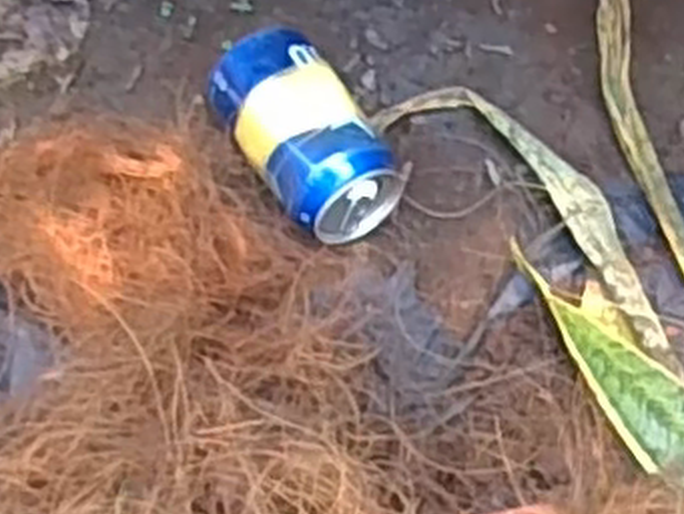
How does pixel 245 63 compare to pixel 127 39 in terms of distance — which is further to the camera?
pixel 127 39

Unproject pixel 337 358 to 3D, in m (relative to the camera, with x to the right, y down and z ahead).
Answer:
(-0.002, 0.051, 0.582)

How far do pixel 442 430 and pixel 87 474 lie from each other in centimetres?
17.0

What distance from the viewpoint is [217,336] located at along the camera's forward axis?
577 millimetres

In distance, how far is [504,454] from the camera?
1.838ft

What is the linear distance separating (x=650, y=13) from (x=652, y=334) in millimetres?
203

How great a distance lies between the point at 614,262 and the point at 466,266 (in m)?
0.081

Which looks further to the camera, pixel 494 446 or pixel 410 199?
pixel 410 199

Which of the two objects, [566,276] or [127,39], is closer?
[566,276]

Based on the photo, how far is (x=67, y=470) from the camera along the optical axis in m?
0.527

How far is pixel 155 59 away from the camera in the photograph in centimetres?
69.9

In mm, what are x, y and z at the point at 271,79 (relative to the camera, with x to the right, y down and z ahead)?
(-37, -95, 611)

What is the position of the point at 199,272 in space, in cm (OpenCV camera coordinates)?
(-7.1, 0.7, 57.7)

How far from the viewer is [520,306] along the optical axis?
59.1 cm

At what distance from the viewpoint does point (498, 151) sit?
0.638 m

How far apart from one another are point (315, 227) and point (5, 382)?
0.186 metres

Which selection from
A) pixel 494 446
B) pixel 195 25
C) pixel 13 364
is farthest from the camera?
pixel 195 25

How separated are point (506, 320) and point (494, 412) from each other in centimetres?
5.0

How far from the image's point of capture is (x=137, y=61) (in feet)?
2.301

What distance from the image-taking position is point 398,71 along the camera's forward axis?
668 millimetres

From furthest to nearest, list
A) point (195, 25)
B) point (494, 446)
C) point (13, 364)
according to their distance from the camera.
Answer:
1. point (195, 25)
2. point (13, 364)
3. point (494, 446)

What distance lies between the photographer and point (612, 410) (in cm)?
55.6

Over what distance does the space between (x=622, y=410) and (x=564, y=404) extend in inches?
1.13
